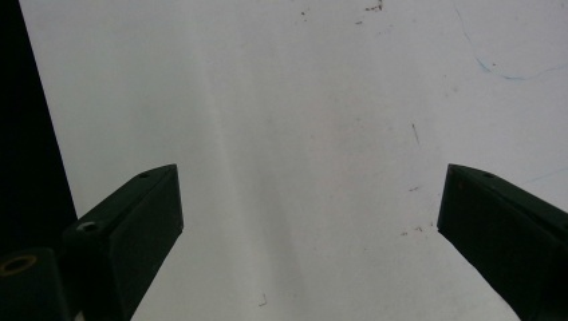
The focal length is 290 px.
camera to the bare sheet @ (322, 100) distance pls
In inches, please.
8.1
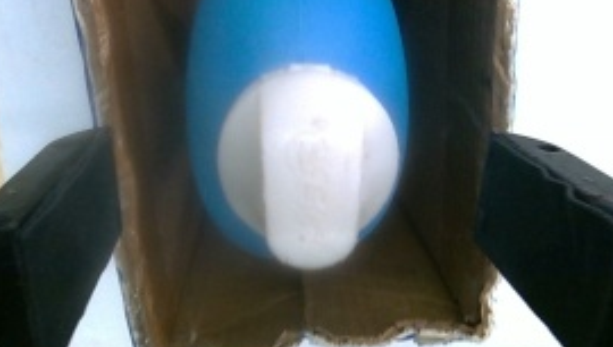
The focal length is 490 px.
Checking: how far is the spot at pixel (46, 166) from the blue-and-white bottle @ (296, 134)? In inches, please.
1.7
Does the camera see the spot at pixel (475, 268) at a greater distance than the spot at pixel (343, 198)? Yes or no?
Yes.
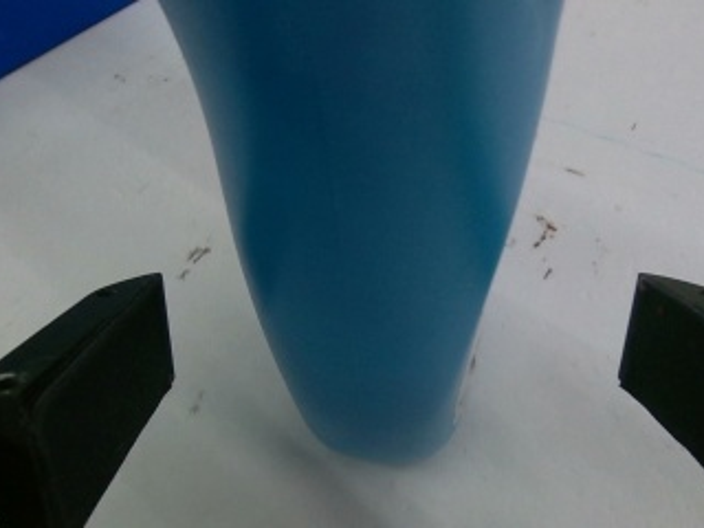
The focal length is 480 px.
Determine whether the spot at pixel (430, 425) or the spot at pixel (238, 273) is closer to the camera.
spot at pixel (430, 425)
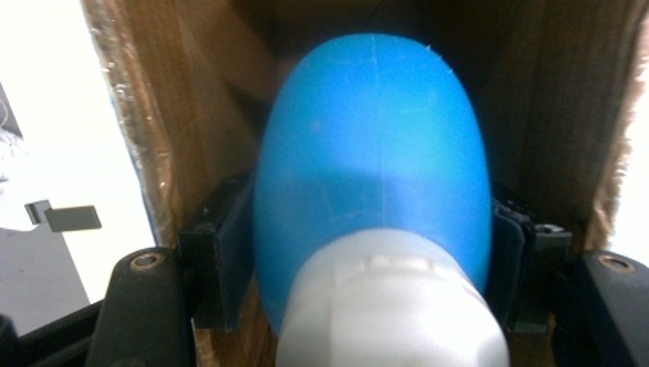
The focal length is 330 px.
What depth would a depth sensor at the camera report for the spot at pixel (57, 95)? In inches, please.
9.6
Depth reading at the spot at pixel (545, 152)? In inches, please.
2.9
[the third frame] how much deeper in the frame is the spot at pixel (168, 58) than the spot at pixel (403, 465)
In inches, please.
5.2
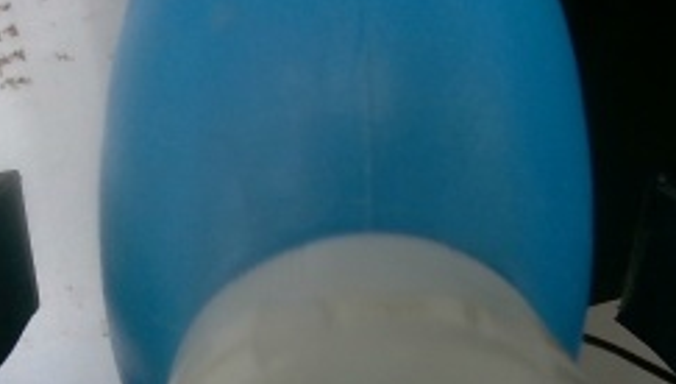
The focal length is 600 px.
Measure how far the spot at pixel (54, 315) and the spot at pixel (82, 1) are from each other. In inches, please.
6.4
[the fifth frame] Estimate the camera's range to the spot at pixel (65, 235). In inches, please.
11.4
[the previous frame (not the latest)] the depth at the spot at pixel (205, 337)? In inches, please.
3.0
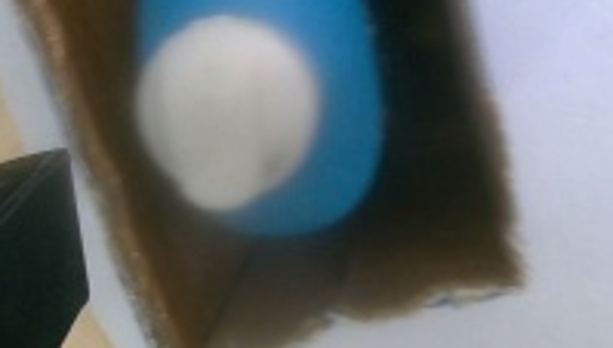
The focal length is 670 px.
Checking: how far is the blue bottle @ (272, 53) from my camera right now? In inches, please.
4.6
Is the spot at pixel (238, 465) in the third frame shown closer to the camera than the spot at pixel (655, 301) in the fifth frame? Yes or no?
No.
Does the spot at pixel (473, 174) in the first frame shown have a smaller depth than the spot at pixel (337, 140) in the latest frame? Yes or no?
Yes.
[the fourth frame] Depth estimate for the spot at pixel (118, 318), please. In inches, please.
2.0
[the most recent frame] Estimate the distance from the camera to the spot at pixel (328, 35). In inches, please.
5.3
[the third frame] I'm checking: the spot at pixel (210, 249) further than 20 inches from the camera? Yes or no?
No.
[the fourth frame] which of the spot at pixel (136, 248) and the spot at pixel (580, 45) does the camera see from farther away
spot at pixel (136, 248)
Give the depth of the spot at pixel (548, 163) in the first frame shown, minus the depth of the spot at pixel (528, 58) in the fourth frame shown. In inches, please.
5.2
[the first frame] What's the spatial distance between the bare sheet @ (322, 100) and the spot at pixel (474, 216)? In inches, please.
5.5
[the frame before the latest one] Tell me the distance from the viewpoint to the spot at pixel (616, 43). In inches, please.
14.9
